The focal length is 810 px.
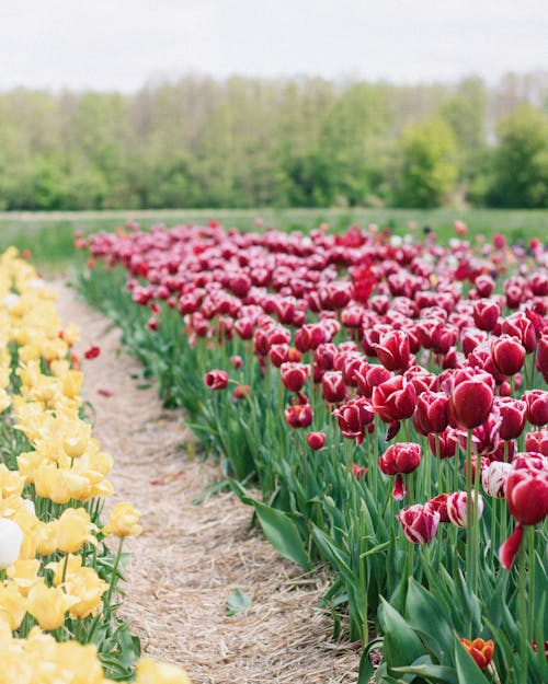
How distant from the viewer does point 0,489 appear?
80.4 inches

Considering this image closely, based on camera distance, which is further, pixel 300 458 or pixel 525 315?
pixel 300 458

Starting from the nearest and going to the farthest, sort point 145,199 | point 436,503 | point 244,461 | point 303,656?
point 436,503
point 303,656
point 244,461
point 145,199

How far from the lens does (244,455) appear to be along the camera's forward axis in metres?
4.02

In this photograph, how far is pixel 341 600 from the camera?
2.69m

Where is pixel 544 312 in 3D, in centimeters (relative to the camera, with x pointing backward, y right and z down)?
(-383, 128, -14)

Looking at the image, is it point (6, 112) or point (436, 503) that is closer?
point (436, 503)

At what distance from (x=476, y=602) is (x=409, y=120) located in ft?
219

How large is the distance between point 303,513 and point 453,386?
155 cm

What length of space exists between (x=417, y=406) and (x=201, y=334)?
2643 millimetres

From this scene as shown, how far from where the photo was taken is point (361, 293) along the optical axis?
422 cm

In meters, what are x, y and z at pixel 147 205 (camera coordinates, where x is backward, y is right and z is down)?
(-52.97, -8.28, -8.96)

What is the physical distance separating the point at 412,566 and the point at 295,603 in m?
0.88

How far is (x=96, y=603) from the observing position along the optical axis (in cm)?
177

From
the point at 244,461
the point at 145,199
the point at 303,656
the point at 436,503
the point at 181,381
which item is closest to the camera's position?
the point at 436,503

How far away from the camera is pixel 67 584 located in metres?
1.70

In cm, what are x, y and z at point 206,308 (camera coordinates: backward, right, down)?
(-440, -37, -18)

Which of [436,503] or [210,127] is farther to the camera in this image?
[210,127]

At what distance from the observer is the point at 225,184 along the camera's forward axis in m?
51.7

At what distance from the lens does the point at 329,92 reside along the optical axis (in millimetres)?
57375

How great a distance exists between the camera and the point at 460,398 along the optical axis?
1.74m

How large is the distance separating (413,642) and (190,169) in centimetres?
5168

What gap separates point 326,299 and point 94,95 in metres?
56.8
